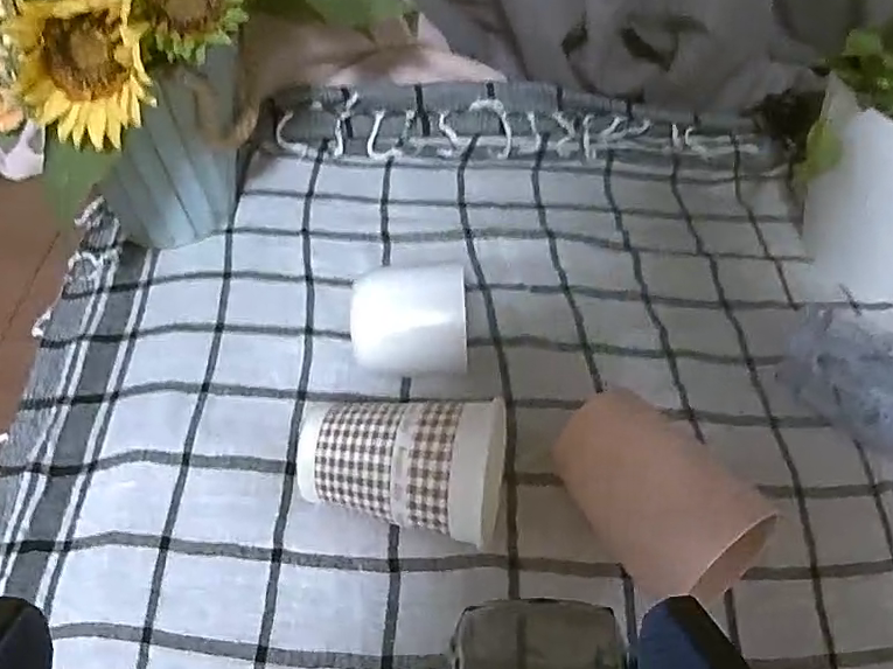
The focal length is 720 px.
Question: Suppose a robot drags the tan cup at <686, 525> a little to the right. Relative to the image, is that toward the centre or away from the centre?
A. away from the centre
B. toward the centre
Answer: A

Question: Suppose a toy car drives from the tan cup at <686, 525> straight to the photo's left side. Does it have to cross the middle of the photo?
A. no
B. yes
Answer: B

